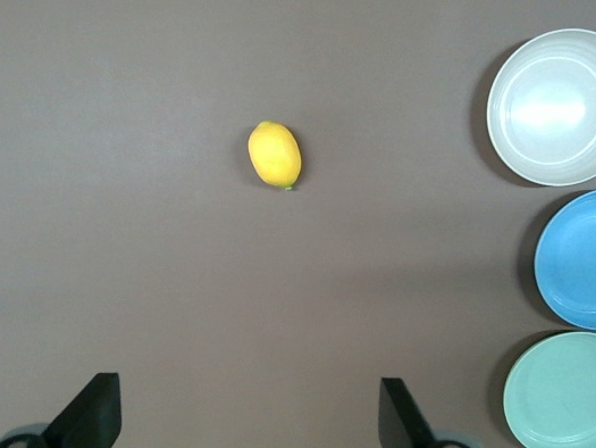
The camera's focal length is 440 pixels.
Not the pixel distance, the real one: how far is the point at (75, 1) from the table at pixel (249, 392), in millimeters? approx. 599 millimeters
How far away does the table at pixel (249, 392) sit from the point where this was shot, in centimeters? approx. 65.3 centimeters
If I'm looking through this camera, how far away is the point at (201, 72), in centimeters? approx. 59.2 centimeters
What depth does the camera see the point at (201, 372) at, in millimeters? approx. 648 millimeters
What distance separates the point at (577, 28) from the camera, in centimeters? approx. 59.2 centimeters
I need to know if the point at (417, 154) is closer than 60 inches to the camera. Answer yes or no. yes
